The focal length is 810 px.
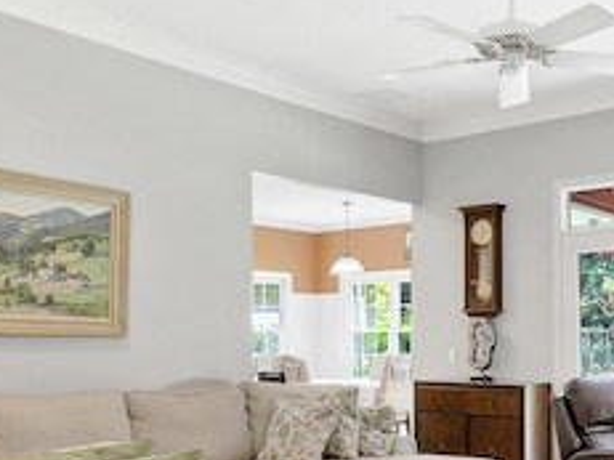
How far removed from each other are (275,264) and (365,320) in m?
1.32

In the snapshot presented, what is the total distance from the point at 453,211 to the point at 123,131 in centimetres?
273

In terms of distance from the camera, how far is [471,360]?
20.2ft

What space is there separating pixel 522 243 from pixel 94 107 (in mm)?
3084

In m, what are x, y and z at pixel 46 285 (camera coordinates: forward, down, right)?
(4.48, 0.32, -1.31)

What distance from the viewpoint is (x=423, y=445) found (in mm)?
6028

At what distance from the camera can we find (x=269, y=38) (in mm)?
5002

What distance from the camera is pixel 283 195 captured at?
8.52 meters

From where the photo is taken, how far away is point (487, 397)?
18.6 feet

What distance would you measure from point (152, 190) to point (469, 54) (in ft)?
6.72

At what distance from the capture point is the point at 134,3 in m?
4.63

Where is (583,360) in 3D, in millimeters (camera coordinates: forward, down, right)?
(5563, 940, 2010)

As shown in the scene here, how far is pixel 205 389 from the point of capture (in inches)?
192

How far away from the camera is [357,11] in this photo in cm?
453

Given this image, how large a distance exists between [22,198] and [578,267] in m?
3.60

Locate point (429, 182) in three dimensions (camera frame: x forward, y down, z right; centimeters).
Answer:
(670, -38, 103)

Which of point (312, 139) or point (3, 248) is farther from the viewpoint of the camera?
point (312, 139)

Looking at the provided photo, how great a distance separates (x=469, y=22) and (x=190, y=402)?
264 centimetres

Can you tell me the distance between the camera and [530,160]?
19.8 ft

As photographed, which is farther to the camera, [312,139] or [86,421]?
[312,139]
